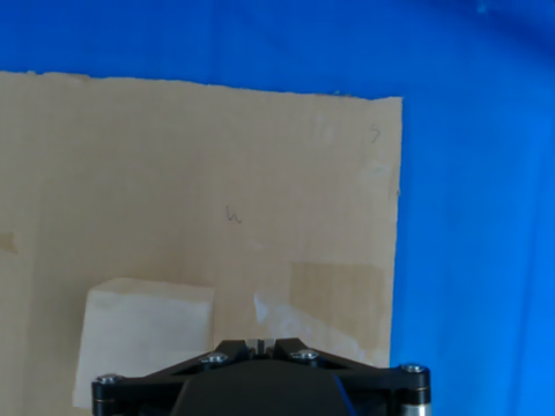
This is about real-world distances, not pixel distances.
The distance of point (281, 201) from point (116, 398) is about 21.1 cm.
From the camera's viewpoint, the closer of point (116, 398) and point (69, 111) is point (116, 398).
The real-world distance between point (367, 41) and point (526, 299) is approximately 19.5 cm.
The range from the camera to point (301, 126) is 33.1 cm.
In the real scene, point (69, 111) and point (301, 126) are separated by 14.3 cm, point to point.
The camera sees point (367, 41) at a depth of 34.0 cm.
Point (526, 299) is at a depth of 34.0 cm.
